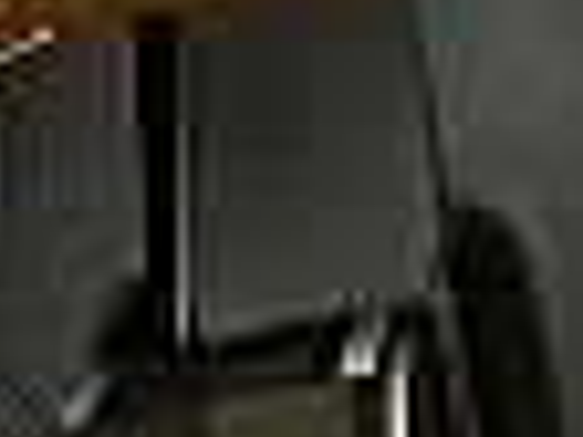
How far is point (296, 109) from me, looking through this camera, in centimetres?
58.6
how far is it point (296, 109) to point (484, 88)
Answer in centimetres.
14.6
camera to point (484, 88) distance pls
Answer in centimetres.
47.4
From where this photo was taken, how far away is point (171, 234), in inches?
23.4
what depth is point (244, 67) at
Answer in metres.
0.619
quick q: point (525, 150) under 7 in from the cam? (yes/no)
no
